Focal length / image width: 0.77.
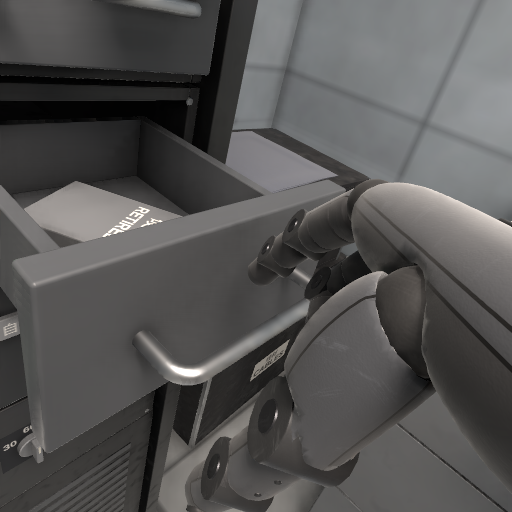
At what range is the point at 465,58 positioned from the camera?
37.07 inches

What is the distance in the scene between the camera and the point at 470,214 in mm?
90

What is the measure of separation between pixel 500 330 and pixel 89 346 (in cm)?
16.2

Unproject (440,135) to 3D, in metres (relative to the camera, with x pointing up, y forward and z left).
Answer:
(0.309, 1.023, -0.473)

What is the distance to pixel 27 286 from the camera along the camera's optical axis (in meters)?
0.140

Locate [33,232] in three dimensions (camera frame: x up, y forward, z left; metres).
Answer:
(0.012, 0.198, 0.110)

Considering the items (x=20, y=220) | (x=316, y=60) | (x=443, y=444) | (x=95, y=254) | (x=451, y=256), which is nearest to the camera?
(x=451, y=256)

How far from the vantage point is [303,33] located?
3.928ft

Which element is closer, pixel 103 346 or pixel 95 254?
pixel 95 254

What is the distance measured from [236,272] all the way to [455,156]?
97.0cm

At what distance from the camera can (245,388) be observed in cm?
111.5

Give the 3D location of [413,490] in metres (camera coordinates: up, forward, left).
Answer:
(-0.360, 0.612, -0.242)

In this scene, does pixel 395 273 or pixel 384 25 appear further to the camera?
pixel 384 25

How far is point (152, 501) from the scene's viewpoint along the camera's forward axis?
79.8 cm

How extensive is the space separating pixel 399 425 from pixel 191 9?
59.5 cm

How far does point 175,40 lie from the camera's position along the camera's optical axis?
1.006 ft

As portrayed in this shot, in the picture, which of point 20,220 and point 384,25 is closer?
point 20,220

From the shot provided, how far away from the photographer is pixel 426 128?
1.041m

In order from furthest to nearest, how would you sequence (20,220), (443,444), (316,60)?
(316,60), (443,444), (20,220)

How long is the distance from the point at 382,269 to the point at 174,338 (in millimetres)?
151

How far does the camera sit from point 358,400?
0.281 ft

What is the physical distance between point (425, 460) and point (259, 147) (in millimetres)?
761

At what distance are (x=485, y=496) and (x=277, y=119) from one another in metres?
1.150
